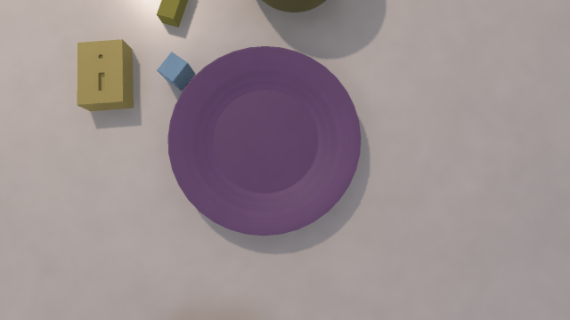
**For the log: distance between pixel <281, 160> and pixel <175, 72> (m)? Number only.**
0.160

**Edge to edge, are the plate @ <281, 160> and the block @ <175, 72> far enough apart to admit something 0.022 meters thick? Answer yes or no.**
No.

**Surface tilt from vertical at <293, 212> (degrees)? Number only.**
65

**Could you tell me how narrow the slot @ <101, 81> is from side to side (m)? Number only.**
0.007

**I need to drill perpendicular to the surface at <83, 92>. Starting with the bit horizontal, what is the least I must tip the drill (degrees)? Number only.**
90

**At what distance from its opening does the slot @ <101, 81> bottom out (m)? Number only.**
0.004

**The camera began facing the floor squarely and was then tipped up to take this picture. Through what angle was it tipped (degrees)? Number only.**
7

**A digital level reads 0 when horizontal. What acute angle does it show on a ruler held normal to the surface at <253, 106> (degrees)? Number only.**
90

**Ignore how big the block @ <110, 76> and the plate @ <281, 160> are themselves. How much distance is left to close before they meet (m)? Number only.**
0.058

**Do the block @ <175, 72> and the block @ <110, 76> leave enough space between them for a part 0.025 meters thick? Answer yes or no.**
Yes.

